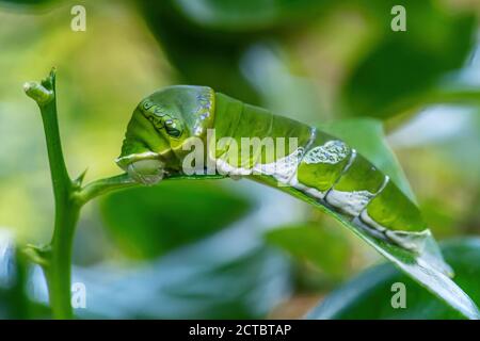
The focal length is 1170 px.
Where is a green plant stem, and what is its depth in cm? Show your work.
Position in the image: (63, 201)
Edge pixels: (54, 71), (67, 317)
Size in pixels = sqrt((67 - 54)^2 + (317 - 71)^2) = 246 px
True size: about 3.0 cm
Distance from the camera = focal length * true size / size in pixels = 1170 * 3.0 / 246 = 14.3 cm
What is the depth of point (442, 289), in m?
0.136
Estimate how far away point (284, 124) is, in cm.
15.9
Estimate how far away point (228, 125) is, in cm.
15.5
